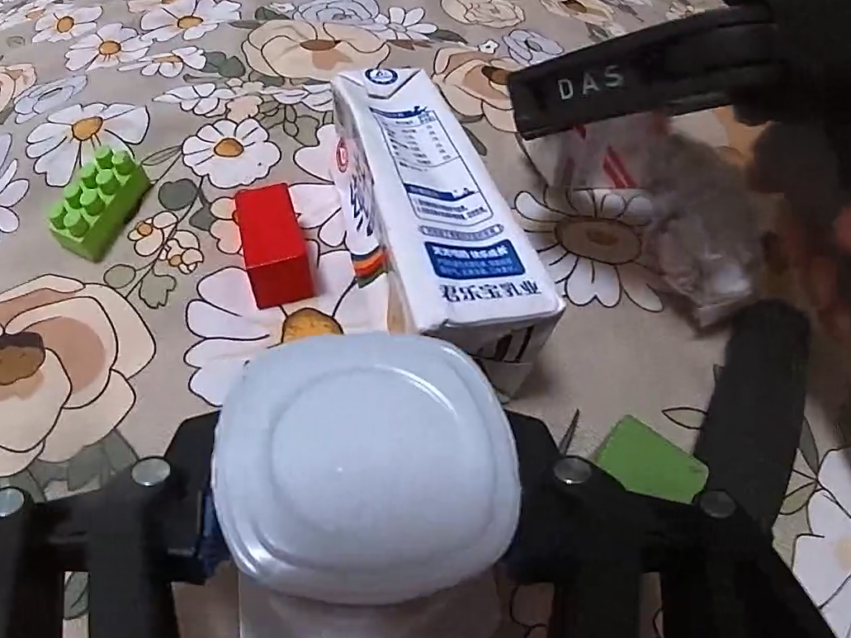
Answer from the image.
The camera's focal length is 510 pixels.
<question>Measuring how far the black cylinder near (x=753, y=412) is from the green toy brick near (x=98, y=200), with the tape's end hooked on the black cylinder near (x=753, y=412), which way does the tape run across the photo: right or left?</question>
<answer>left</answer>
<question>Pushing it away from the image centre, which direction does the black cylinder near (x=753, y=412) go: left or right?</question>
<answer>right</answer>
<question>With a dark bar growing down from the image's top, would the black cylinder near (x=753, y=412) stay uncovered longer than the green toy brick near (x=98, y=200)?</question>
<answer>yes</answer>
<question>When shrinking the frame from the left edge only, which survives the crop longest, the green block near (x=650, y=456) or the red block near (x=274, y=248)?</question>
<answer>the green block</answer>
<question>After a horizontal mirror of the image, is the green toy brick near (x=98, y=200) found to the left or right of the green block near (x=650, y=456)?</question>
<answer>right</answer>
